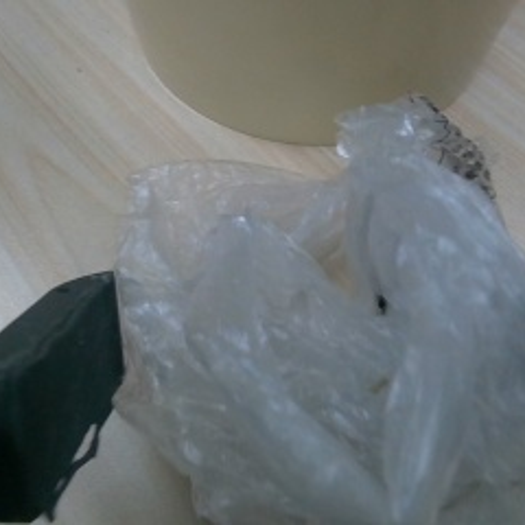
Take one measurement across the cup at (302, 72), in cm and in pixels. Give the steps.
Real size ≈ 10.7 cm
Edge pixels: (154, 72), (473, 72)
Size in pixels = 473 - 154 = 319 px
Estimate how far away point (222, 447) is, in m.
0.08
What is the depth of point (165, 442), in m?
0.09
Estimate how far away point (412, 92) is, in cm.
14.5
